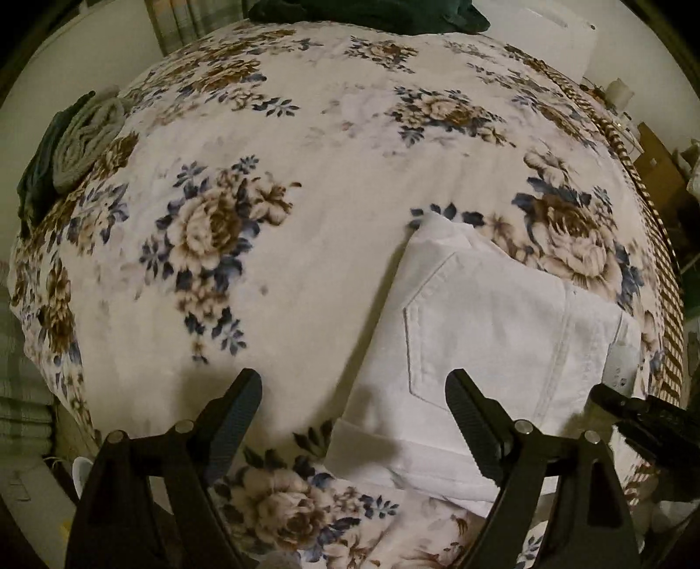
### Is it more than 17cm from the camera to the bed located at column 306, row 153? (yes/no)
yes

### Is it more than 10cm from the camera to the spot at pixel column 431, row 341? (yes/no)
yes

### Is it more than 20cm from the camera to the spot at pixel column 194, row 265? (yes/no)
yes

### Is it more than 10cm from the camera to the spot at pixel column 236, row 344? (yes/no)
yes

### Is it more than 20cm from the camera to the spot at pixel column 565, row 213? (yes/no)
yes

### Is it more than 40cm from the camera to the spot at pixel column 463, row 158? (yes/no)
no

